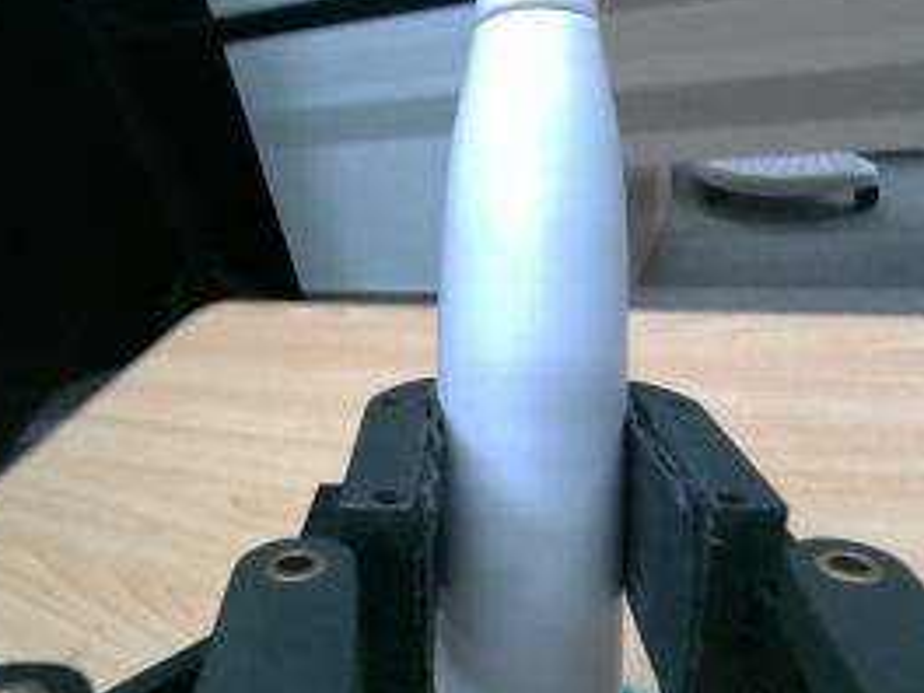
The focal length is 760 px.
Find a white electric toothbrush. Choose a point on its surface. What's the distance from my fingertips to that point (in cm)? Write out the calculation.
Where the fingertips would meet: at (524, 439), depth ~ 11.2 cm
White electric toothbrush: at (533, 204), depth ~ 9.0 cm
Forward = object depth - fingertip depth = 9.0 - 11.2 = -2.2 cm
Right of the fingertips ~ -0.1 cm
Down from the fingertips ~ -2.9 cm
Straight-line distance = sqrt(forward**2 + right**2 + down**2) = sqrt((-2.2)**2 + (-0.1)**2 + (-2.9)**2) = 3.6 cm
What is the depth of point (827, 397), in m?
0.342
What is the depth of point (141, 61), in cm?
128.0
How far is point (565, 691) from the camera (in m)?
0.089
